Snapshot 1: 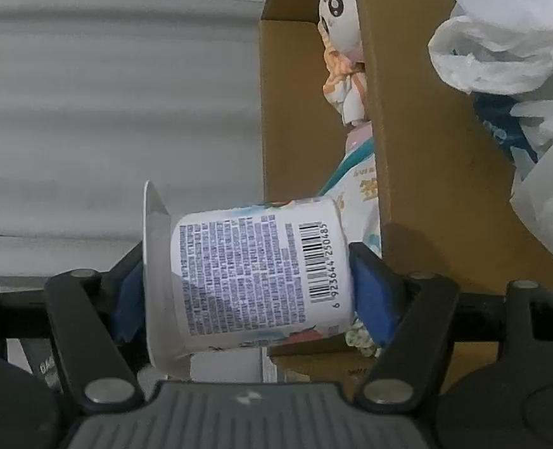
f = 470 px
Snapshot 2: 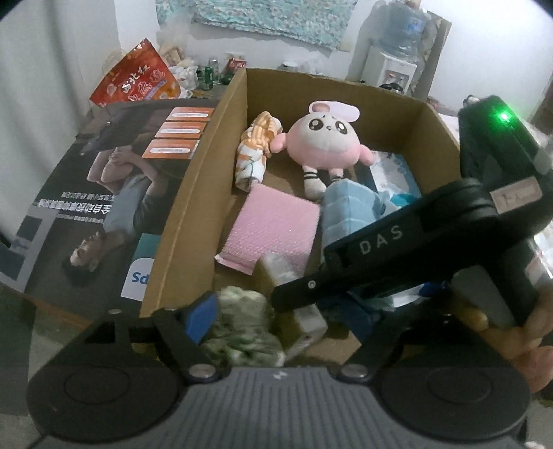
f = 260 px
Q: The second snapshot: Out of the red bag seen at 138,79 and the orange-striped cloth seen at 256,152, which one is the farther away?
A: The red bag
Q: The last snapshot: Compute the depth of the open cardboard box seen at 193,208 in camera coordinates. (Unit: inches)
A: Approximately 7.2 in
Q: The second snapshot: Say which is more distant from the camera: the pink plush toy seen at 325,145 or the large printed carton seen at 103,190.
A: The large printed carton
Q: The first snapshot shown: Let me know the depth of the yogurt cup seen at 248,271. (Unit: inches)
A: Approximately 4.7 in
